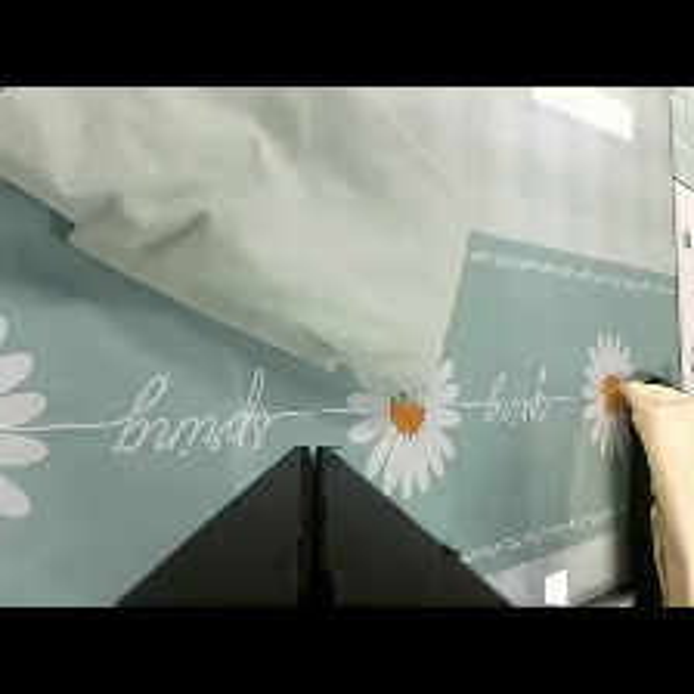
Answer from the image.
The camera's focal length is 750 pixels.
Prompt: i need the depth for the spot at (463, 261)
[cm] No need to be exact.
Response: 56

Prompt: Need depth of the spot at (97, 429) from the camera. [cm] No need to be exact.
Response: 35

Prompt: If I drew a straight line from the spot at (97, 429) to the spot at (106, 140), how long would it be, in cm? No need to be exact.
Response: 14

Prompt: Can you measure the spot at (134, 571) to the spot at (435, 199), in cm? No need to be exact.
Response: 33

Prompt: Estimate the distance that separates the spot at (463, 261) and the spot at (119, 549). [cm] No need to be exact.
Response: 33

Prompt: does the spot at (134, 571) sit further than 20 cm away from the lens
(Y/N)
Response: Y

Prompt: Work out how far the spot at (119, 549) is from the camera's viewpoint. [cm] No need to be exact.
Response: 35

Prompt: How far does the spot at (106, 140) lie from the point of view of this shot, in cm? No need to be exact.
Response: 36

